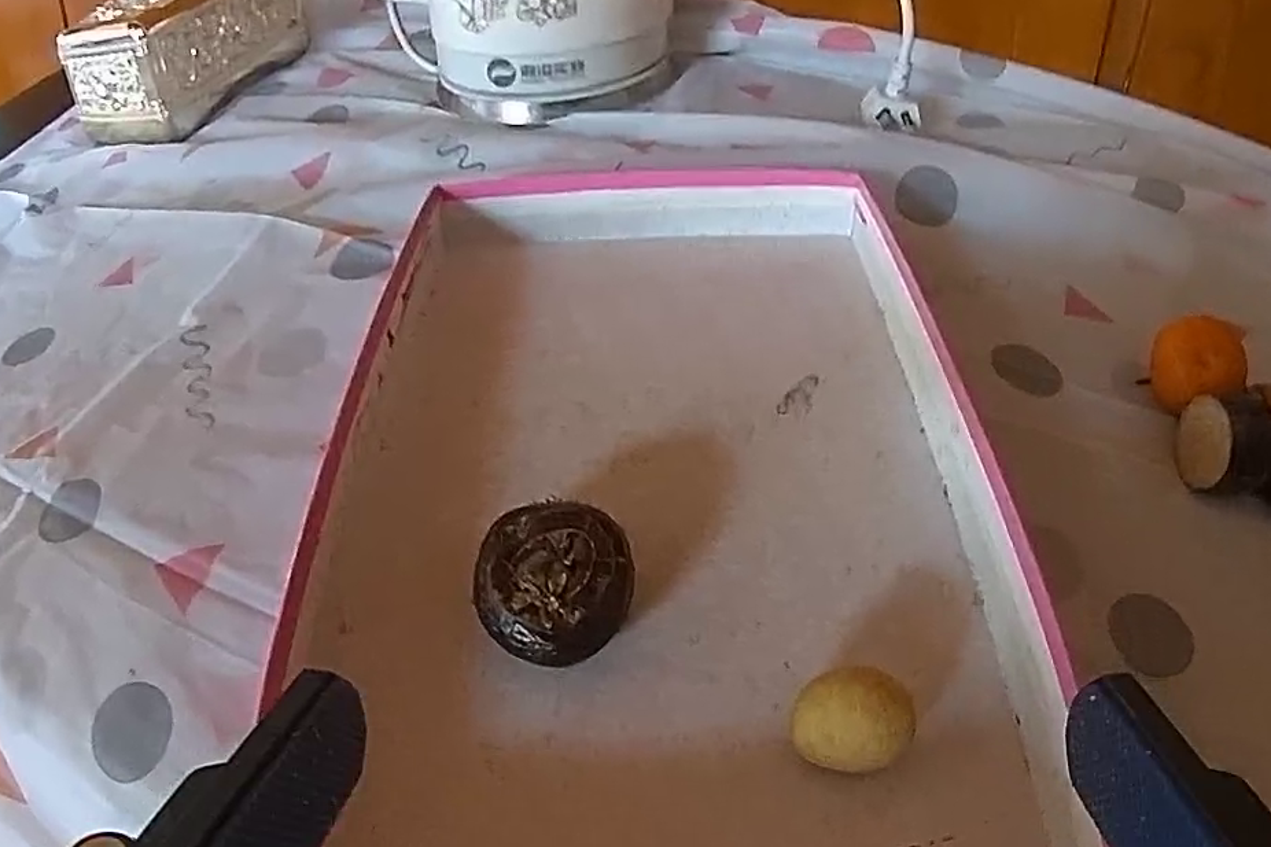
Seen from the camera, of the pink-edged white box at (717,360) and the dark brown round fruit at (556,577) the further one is the pink-edged white box.
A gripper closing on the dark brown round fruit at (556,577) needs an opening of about 1.6 inches.
